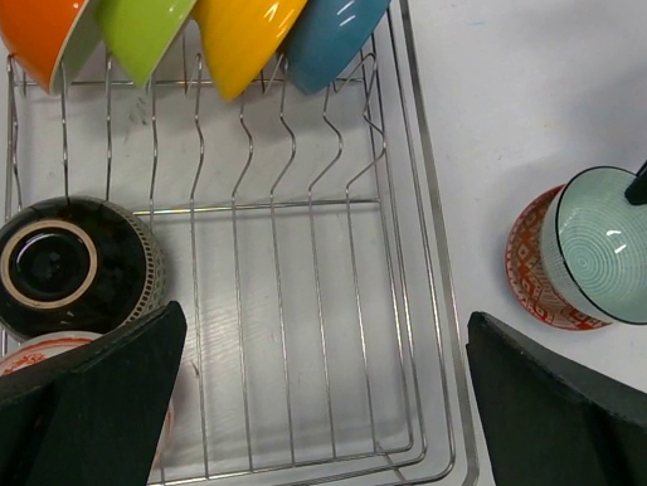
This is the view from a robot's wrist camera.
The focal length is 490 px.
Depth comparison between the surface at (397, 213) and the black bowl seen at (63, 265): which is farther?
the surface at (397, 213)
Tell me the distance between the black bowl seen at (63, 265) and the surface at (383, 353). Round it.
about 0.24 metres
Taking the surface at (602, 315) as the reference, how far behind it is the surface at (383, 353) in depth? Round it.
about 0.07 metres
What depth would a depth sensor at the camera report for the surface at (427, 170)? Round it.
about 0.43 metres
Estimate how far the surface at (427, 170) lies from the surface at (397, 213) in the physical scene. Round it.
about 0.05 metres
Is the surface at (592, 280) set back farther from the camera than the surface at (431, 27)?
no
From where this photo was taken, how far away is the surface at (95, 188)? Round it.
about 0.40 metres
